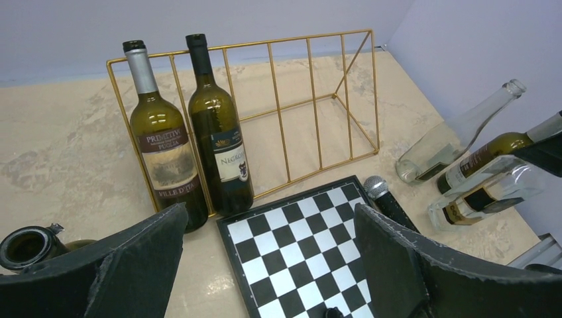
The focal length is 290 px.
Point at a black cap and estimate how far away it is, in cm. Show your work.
Location: (135, 44)
Endpoints: (123, 47), (144, 43)
Apparent span = sqrt((144 - 123)^2 + (47 - 43)^2) = 21 px
Actual span: about 2.6 cm
Distance = focal length * actual span / apparent span = 290 * 2.6 / 21 = 35.9 cm
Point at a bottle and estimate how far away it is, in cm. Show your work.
Location: (213, 114)
Endpoints: (194, 34), (237, 213)
Apparent span = sqrt((237 - 194)^2 + (213 - 34)^2) = 184 px
Actual span: about 29.0 cm
Distance = focal length * actual span / apparent span = 290 * 29.0 / 184 = 45.7 cm
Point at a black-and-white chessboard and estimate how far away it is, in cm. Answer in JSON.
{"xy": [289, 240], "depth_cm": 51.6}
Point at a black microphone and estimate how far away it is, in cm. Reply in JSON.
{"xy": [375, 185], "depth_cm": 60.1}
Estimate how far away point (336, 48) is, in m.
0.899
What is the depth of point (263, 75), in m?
0.753
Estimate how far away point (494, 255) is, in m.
0.641
